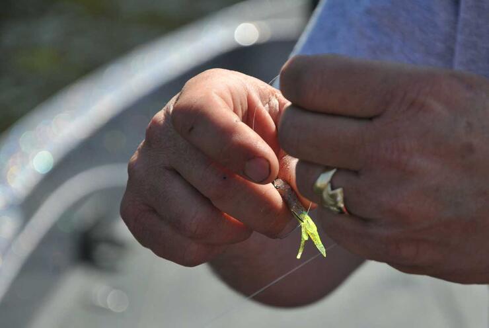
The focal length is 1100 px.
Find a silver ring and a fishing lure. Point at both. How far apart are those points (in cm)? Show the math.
Silver ring: pixel (330, 193), depth ~ 51.3 cm
Fishing lure: pixel (300, 217), depth ~ 54.4 cm
Offset across the image ~ 1.8 cm
Depth offset = 54.4 - 51.3 = 3.1 cm
Straight-line distance = sqrt(offset across the image**2 + depth offset**2) = sqrt(1.8**2 + 3.1**2) = 3.6 cm
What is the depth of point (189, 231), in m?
0.55
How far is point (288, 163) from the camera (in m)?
0.55
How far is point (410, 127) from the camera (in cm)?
49.6
